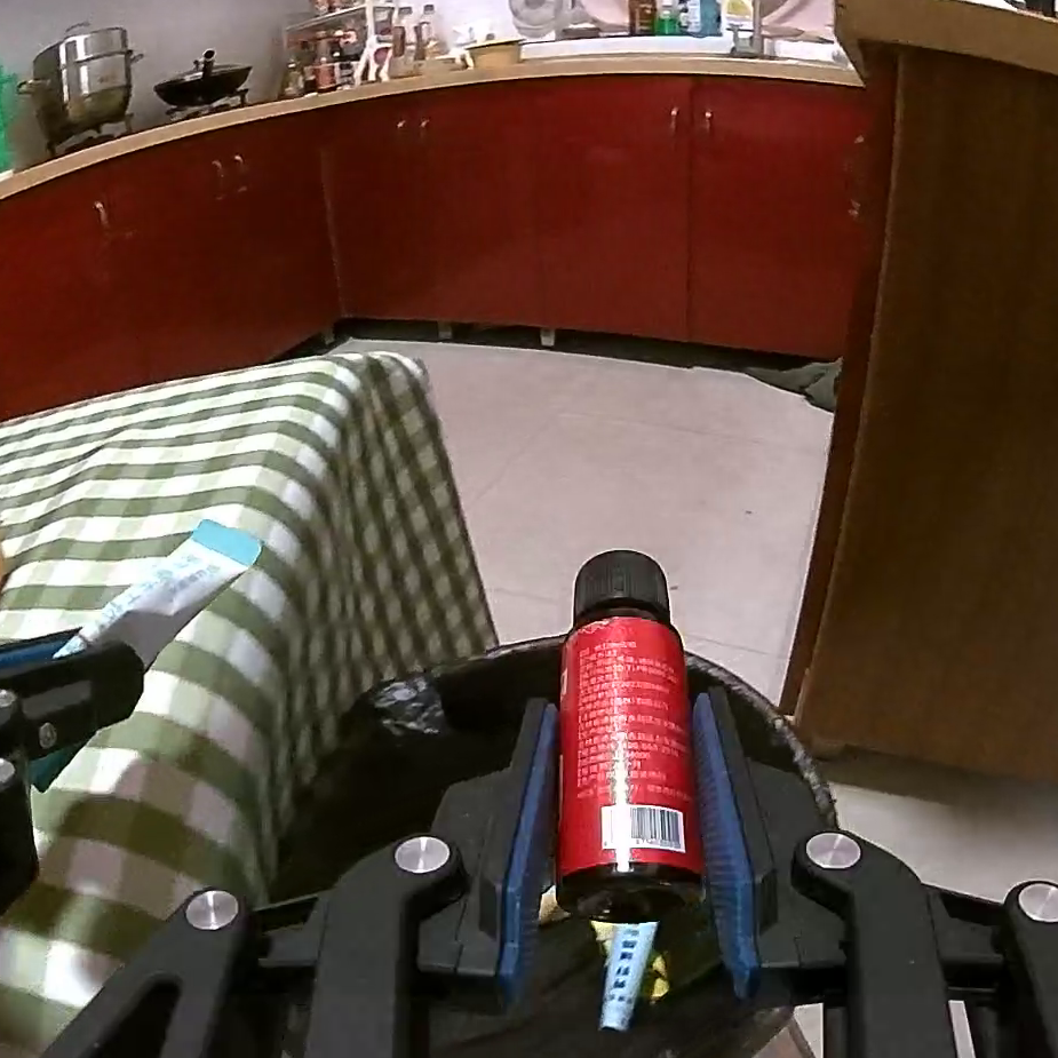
The red bottle at pixel (629,849) is the target. Which way does the striped cloth at pixel (318,456) have to move in the image to reach it, right or left?
Right.

Which 3D move takes the sink tap at pixel (757,38) to the red bottle at pixel (629,849), stated as camera left/right, up/down and forward/back distances?
Left: 368 mm / down: 1455 mm / back: 1455 mm.

which way does the sink tap at pixel (757,38) move in the image to get to the striped cloth at pixel (318,456), up or down?
Down.

